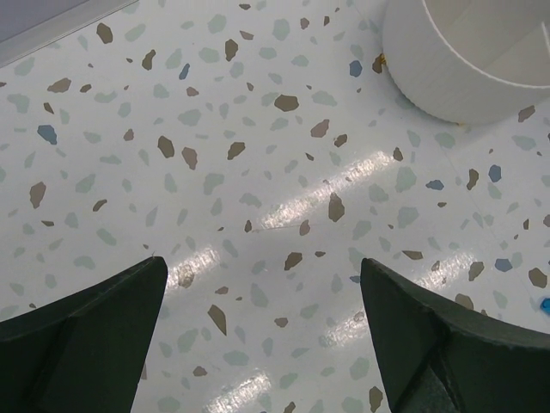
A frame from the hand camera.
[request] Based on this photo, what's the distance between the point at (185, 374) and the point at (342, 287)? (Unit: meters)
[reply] 0.149 meters
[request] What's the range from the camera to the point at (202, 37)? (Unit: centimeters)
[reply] 30.1 centimeters
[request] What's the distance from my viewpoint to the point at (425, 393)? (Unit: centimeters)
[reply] 8.3 centimeters
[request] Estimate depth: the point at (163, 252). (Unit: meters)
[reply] 0.283 meters
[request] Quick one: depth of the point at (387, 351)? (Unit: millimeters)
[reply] 111 millimeters
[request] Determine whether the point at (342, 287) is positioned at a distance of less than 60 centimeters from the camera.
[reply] yes
